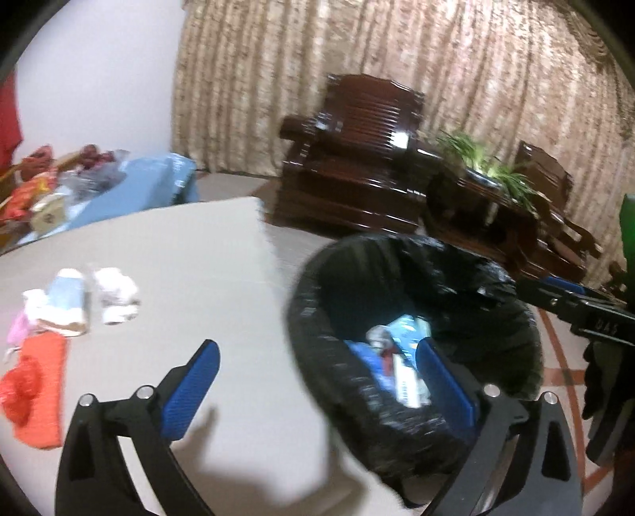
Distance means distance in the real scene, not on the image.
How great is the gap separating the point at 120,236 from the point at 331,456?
1.512ft

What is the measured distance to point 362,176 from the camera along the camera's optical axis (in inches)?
47.74

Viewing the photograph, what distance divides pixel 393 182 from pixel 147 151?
7.026 ft

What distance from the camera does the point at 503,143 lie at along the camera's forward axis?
1.33 metres

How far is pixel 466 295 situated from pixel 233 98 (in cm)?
224.2

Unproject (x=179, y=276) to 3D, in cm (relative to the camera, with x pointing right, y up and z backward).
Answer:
(-18.3, -0.7, -28.8)

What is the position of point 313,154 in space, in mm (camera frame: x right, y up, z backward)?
(-24, 662, -1287)

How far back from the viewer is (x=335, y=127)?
1.49 m

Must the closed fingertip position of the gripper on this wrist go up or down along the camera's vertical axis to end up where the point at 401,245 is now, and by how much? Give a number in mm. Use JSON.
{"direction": "up", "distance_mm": 76}

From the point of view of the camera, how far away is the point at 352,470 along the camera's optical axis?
0.15 metres

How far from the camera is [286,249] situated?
121.8 cm

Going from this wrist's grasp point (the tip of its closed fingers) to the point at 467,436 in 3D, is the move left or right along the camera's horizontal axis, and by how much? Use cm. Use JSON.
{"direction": "right", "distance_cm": 4.7}

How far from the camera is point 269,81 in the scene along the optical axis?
154.7cm

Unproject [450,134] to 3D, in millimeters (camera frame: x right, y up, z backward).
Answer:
(985, 1008, -1406)

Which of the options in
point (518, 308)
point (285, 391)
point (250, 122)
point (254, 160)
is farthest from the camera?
point (254, 160)

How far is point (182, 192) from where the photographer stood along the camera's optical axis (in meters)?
0.84

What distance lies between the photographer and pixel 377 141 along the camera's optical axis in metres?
1.48

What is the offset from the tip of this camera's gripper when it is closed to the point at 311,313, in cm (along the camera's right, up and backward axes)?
(-0.6, -0.6, -9.9)

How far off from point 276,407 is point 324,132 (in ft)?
5.55

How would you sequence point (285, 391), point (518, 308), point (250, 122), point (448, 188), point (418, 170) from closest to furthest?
point (285, 391) → point (518, 308) → point (418, 170) → point (448, 188) → point (250, 122)

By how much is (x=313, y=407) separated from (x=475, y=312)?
0.30 m

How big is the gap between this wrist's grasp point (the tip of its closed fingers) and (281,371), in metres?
0.11

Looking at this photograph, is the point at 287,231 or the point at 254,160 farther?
the point at 254,160

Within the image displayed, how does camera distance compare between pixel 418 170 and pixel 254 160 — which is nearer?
pixel 418 170

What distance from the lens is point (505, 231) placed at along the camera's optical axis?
1.39m

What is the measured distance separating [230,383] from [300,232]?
3.943 ft

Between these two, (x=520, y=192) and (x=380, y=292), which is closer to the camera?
(x=380, y=292)
